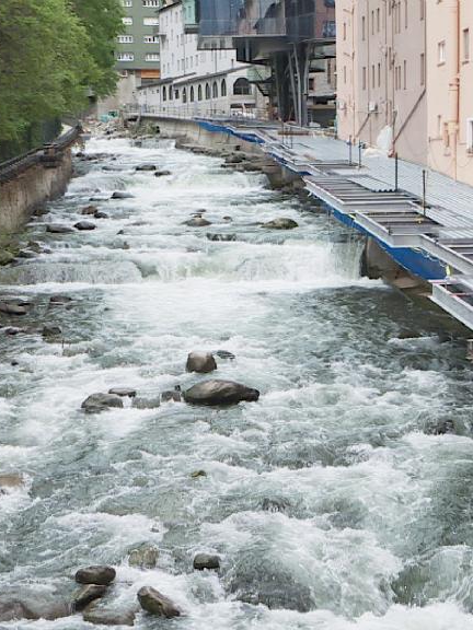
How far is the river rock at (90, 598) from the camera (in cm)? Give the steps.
Edge pixels: (73, 609), (108, 586)
True size: about 43.6 cm
Size in the image = sqrt((108 - 73)^2 + (609 - 586)^2) = 42 px
Focal length: about 1060 px
Depth = focal length * true size / size in the image = 1060 * 43.6 / 42 = 1100.4 cm
